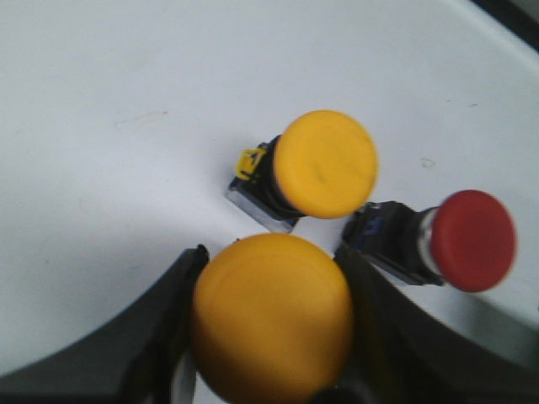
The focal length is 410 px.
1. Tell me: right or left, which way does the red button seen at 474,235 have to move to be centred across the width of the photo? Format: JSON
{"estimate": "left"}
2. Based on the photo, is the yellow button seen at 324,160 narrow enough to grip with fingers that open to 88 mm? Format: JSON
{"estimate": true}
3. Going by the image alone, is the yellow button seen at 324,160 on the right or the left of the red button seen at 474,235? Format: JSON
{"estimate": "left"}
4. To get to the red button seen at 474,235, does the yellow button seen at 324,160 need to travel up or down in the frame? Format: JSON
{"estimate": "down"}
